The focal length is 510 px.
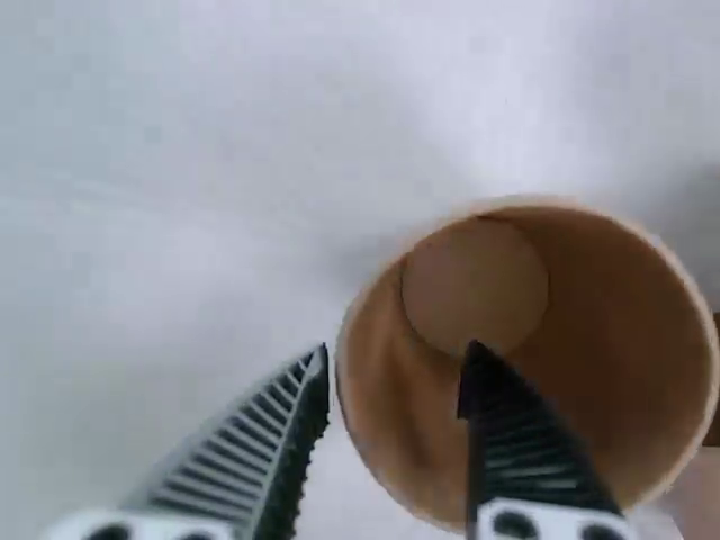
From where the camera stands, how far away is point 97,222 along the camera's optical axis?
190 millimetres

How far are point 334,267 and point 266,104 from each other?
62 millimetres

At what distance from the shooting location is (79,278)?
194 millimetres

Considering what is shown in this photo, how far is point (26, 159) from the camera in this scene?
7.38 inches

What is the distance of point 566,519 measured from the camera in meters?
0.074

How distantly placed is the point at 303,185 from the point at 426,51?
0.061m

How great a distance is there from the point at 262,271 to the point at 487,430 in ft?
0.370

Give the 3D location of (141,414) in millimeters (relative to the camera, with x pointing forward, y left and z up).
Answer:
(203, 87, -57)

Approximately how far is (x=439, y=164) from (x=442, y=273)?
0.040 m

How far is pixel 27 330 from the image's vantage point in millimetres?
200

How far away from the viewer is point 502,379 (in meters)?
0.113

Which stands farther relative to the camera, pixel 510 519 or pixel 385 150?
pixel 385 150

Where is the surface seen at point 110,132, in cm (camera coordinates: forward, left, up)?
(18.3, 9.0, 5.0)

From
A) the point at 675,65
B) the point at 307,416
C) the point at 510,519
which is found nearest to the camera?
the point at 510,519

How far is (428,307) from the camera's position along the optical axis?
16.8 centimetres

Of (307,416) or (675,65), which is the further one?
(675,65)

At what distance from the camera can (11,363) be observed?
7.99 inches
